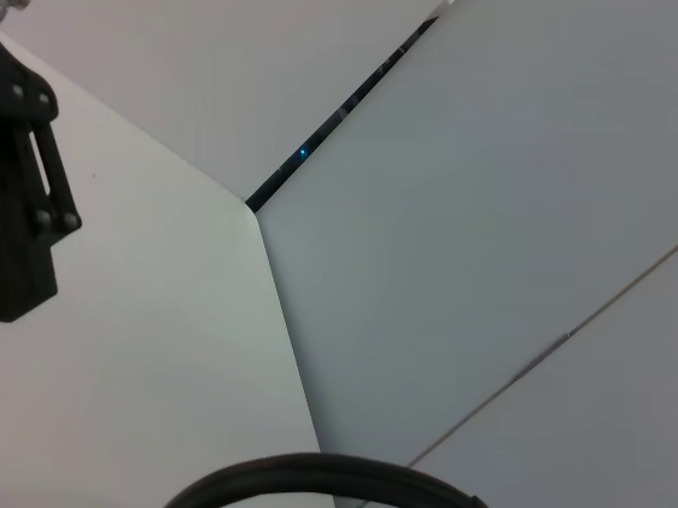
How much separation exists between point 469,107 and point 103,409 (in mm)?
406

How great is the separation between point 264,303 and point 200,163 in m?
0.202

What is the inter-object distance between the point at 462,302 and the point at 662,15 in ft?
0.838

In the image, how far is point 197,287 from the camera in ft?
2.000

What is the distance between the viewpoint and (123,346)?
47.6 cm

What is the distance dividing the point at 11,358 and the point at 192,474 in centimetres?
12.3

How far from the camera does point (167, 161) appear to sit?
2.481ft

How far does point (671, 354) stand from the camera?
414mm

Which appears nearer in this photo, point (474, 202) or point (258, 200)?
point (474, 202)

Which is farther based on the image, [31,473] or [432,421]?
[432,421]

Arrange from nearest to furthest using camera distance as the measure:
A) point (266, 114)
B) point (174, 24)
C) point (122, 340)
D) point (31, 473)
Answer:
point (31, 473) < point (122, 340) < point (174, 24) < point (266, 114)

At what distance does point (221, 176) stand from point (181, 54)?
0.147 metres

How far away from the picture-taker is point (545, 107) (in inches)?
22.86

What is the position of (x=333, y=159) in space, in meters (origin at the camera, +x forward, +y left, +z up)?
(0.788, 0.006, 0.102)

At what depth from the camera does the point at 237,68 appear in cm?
74.2

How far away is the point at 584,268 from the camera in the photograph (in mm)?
483

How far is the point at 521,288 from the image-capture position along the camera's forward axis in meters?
0.513

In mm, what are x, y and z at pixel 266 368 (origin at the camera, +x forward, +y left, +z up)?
(599, 60, -94)

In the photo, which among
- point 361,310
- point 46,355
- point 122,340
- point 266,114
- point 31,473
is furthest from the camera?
point 266,114

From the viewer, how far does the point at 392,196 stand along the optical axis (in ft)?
2.219

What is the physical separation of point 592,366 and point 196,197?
444mm

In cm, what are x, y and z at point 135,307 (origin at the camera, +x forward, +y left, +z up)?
(51.9, 14.3, -3.8)

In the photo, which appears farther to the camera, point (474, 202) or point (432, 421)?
point (474, 202)
